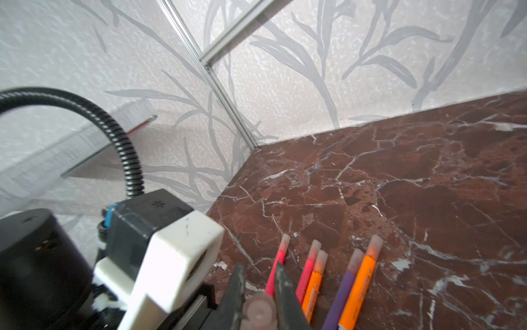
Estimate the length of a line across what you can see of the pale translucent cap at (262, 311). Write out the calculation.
Actual size ≈ 1.2 cm
Edge pixels: (242, 311), (276, 311)
Apparent size = 276 − 242 = 34 px
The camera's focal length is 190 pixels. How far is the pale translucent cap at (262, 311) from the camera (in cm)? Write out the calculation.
Distance from the camera = focal length × actual size ÷ apparent size = 190 × 1.2 ÷ 34 = 6.7 cm
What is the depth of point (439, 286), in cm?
21.7
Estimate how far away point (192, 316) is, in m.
0.13
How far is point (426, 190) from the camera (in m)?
0.30
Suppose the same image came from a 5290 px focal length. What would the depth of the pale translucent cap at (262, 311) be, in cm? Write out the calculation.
Distance from the camera = focal length × actual size ÷ apparent size = 5290 × 1.2 ÷ 34 = 186.7 cm
